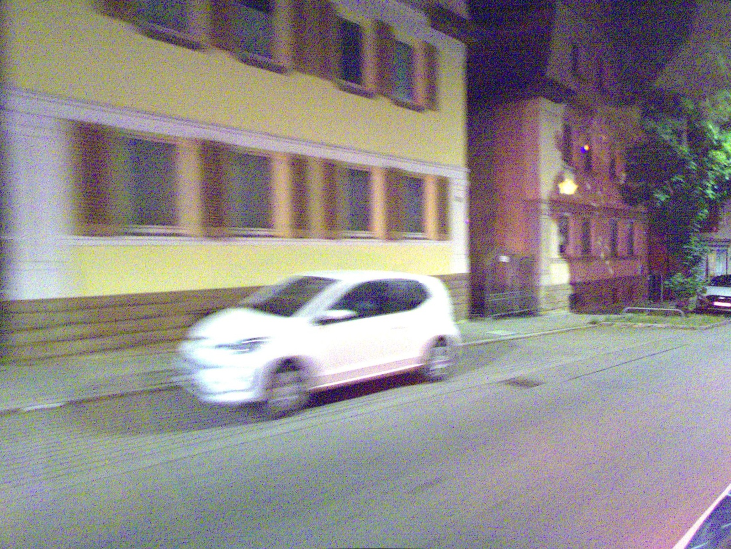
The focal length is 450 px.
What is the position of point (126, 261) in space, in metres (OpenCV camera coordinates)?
(-3.60, -0.19, 6.93)

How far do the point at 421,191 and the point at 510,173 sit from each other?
5.09 m

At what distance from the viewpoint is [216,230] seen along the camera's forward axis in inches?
302

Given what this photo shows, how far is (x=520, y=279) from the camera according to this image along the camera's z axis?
14926mm

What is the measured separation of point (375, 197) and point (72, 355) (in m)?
6.35

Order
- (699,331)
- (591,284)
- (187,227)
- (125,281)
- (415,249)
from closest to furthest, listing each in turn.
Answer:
(125,281) → (187,227) → (415,249) → (699,331) → (591,284)

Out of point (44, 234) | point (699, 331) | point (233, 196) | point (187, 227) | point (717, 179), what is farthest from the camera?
point (717, 179)

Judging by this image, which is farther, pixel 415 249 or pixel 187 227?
pixel 415 249

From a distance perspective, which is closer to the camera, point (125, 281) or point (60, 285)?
point (60, 285)

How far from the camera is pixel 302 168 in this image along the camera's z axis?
873cm

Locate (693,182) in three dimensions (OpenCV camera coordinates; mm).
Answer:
(10310, -2778, 13930)

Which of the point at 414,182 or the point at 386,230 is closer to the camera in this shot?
the point at 386,230

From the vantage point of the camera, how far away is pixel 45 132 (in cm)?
628

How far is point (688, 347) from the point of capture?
9.23 meters

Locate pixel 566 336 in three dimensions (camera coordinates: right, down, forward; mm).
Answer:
(4737, 1385, 10555)

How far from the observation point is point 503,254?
43.6 feet

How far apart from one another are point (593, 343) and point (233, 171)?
8.08m

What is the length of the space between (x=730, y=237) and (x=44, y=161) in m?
35.0

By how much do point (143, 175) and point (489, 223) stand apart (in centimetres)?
1158

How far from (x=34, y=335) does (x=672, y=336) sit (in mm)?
12629

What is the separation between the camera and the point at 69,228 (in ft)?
21.2

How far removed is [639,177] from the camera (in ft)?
55.7

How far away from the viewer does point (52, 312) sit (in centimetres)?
634
